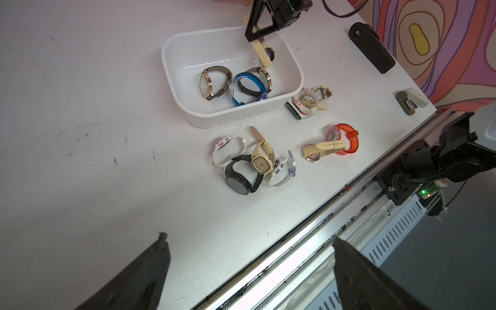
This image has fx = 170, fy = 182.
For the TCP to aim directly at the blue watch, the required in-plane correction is 0.1 centimetres to the right and 5.9 centimetres up.
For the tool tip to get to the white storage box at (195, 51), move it 10.3 centimetres to the left, 10.1 centimetres up and 32.3 centimetres forward.
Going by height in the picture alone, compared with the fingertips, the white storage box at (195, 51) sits higher.
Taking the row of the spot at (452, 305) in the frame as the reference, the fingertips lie above it.
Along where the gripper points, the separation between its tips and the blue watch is 32.1 centimetres.
